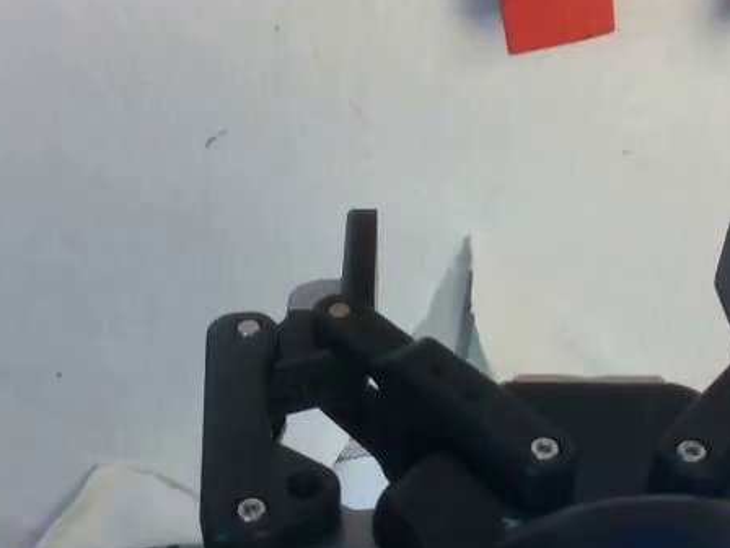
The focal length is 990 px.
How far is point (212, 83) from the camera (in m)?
0.517
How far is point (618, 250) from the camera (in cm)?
59.4
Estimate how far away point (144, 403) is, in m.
0.678
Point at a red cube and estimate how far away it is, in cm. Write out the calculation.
Pixel: (554, 7)
Edges: (502, 11), (613, 4)
Apparent size = √((613 - 502)² + (11 - 4)²) = 111 px
Actual size ≈ 4.9 cm
Distance from the camera = focal length · actual size / apparent size = 990 · 4.9 / 111 = 43.7 cm
